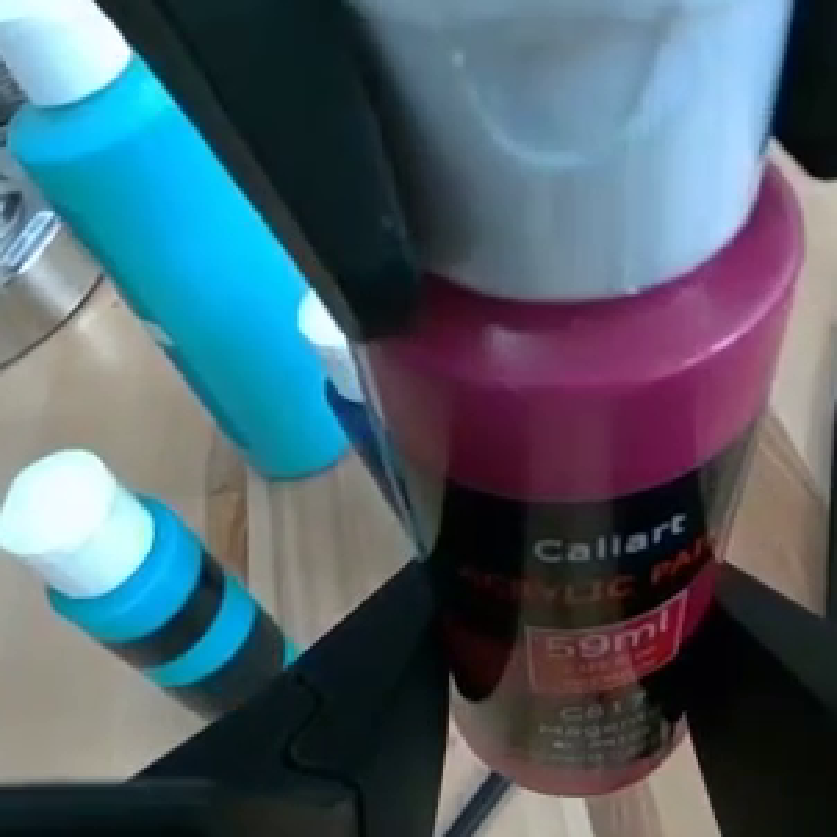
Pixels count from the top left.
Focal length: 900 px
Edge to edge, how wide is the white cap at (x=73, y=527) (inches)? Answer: 1.3 in
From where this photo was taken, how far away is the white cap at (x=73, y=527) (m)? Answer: Looks like 0.188 m.
